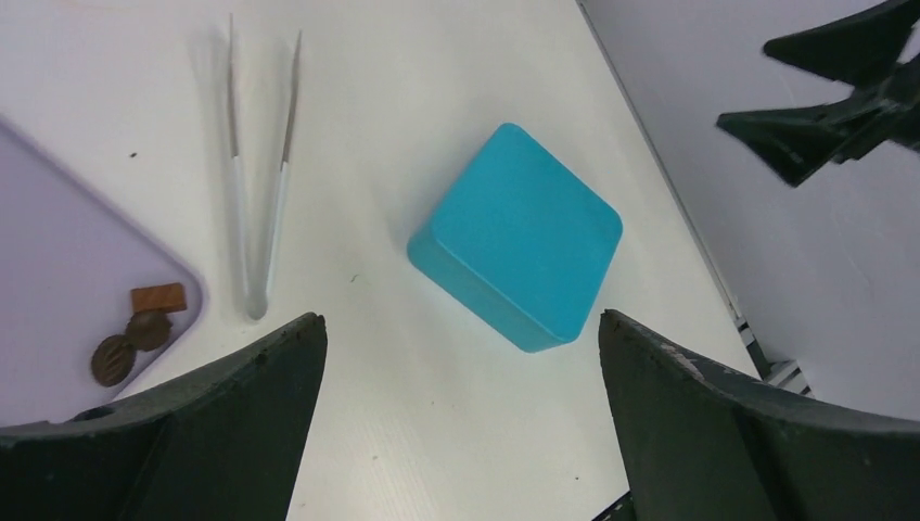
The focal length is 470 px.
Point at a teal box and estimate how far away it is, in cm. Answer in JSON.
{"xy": [515, 241], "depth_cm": 45.9}
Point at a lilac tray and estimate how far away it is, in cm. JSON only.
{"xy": [78, 255], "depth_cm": 34.6}
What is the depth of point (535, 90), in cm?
64.2
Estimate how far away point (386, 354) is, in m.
0.431
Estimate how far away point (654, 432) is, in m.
0.105
